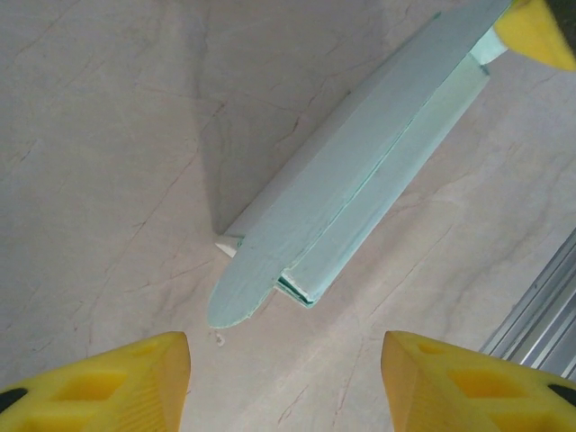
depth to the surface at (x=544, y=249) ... 309mm.
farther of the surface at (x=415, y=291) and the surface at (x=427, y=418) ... The surface at (x=415, y=291).
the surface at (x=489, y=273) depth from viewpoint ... 293mm.
